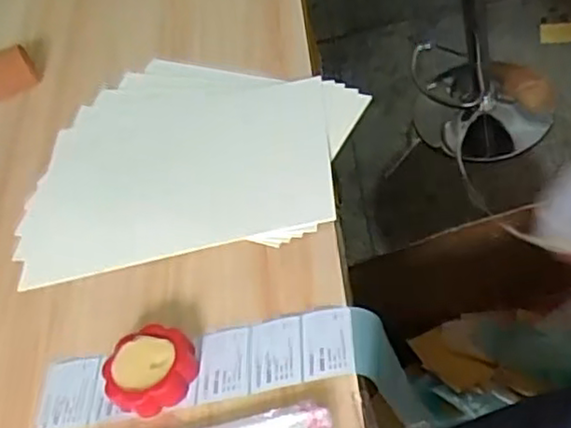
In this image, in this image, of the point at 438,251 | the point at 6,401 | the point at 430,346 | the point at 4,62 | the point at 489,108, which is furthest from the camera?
the point at 489,108

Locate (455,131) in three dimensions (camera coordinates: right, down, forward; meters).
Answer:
(0.452, -0.217, 1.673)

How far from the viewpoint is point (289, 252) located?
603 millimetres

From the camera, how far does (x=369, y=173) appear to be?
1.701 meters

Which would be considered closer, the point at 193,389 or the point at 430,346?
the point at 193,389

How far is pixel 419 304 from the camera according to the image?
3.452ft

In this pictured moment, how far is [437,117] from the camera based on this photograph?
1.732 meters

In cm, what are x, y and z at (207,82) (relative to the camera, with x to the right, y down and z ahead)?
(-8.0, -14.8, 76.2)

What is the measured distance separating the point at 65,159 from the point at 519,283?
71.3cm

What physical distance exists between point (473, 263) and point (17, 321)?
64.4 cm

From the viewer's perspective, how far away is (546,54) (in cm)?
183.6

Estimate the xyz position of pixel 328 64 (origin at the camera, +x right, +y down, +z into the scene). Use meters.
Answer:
(0.155, -0.499, 2.191)

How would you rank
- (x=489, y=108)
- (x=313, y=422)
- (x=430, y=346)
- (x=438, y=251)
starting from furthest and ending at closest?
(x=489, y=108)
(x=430, y=346)
(x=438, y=251)
(x=313, y=422)

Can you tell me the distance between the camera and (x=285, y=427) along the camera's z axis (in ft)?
1.590

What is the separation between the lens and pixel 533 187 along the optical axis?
5.169ft

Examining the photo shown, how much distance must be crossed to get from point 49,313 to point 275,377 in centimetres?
22.8

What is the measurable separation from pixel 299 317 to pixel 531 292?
26.88 inches

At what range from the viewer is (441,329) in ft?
3.672

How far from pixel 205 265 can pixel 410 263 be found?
0.450 metres

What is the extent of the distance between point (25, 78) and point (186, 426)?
51.3cm

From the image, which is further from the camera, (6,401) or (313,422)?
(6,401)

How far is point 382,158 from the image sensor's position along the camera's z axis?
1741 mm
